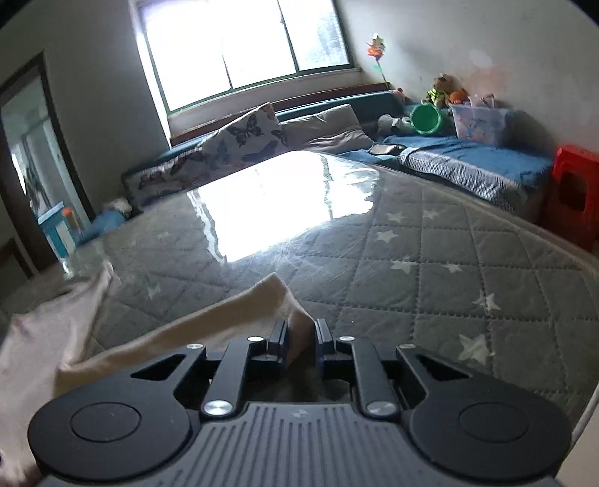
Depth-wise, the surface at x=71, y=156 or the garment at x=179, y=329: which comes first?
the garment at x=179, y=329

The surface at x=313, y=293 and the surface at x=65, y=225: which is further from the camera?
the surface at x=65, y=225

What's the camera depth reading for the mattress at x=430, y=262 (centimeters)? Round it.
20cm

